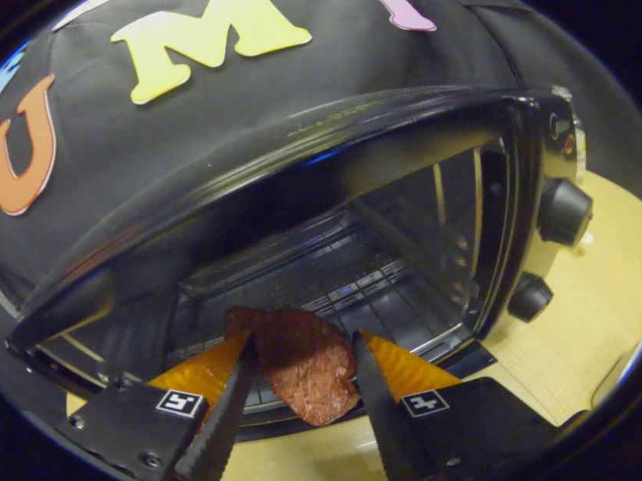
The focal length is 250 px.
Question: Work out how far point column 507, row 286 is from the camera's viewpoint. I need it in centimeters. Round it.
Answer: Approximately 10 centimeters.

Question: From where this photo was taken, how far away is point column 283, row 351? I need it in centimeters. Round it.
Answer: Approximately 14 centimeters.

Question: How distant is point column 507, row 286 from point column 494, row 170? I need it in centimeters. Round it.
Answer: Approximately 7 centimeters.

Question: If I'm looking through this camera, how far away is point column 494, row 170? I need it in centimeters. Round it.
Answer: Approximately 7 centimeters.

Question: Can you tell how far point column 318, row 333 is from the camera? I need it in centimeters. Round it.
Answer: Approximately 14 centimeters.

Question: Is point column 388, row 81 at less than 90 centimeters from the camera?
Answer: Yep.

